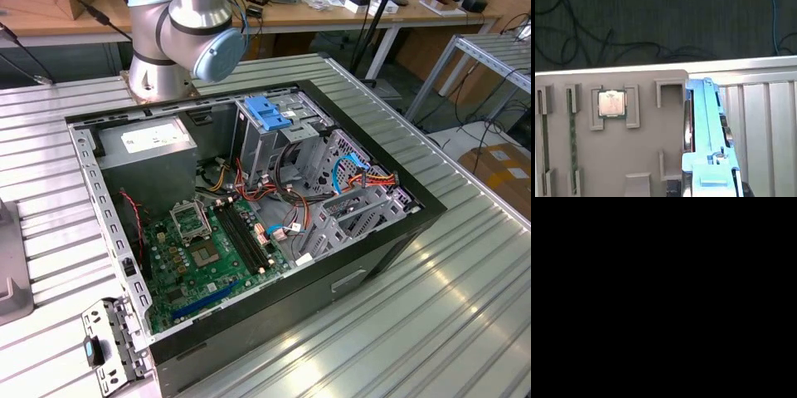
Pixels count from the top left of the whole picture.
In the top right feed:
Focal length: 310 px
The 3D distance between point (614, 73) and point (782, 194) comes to 0.3 m.
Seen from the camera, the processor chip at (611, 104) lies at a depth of 0.4 m.
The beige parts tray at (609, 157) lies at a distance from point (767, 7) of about 1.1 m.
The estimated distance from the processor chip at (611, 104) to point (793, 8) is 1.1 m.
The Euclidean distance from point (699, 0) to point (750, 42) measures 0.3 m.
